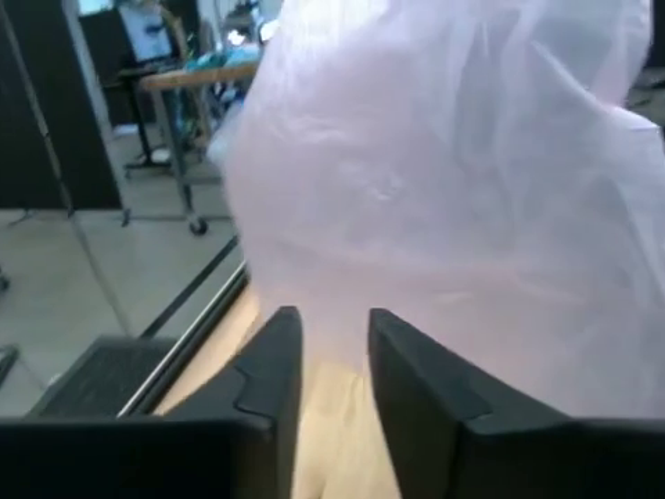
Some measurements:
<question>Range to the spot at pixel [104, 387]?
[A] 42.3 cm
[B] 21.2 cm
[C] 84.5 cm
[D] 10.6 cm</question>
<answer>C</answer>
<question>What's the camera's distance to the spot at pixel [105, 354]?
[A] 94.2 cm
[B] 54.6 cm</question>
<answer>A</answer>
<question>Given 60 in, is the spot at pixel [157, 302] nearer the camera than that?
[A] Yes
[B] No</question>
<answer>B</answer>
